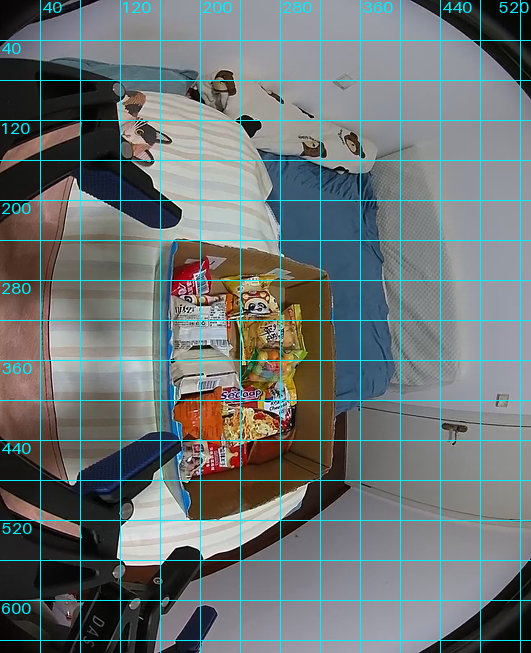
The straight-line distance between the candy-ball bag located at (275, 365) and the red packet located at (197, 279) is 6.3 inches.
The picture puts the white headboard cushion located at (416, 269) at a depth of 41.9 inches.
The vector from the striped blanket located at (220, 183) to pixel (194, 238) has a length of 4.3 inches.
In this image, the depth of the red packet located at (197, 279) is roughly 11.4 inches.
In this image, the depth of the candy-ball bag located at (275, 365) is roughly 14.0 inches.
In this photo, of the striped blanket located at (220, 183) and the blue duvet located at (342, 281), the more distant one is the blue duvet.
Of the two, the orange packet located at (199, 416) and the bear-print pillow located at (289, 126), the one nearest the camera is the orange packet.
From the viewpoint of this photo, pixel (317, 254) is 37.7 inches away.
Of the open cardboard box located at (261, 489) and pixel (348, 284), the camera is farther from pixel (348, 284).
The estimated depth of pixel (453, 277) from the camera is 35.6 inches.
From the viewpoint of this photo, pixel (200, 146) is 13.1 inches away.
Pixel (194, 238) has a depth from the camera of 13.3 inches.
